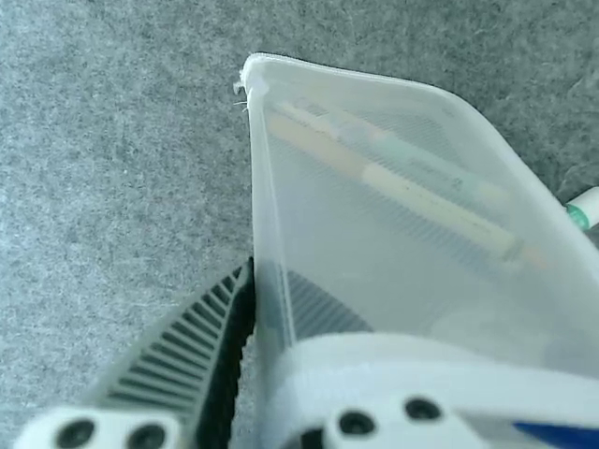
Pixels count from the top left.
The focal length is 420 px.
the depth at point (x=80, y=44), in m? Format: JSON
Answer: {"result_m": 0.248}
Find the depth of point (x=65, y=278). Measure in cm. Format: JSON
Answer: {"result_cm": 25.7}
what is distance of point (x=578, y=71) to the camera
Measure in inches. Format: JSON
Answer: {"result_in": 10.8}
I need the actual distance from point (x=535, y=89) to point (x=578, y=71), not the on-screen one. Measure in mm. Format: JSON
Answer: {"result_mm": 32}
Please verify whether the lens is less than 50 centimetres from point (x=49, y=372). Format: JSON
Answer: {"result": true}
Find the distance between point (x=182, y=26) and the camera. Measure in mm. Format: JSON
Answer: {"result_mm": 253}
